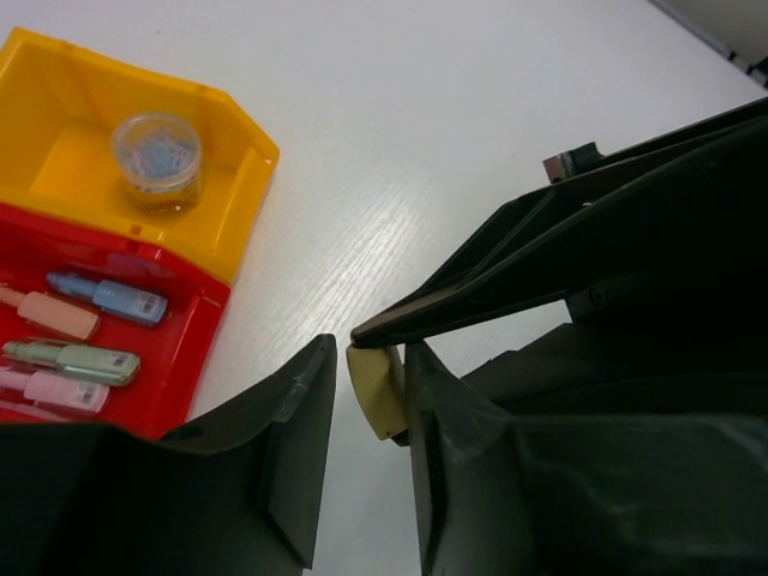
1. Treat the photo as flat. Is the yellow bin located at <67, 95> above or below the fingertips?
Above.
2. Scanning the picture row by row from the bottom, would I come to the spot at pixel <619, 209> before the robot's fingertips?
No.
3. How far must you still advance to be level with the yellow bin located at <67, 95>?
9.7 in.
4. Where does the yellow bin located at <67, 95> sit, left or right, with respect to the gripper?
Left.
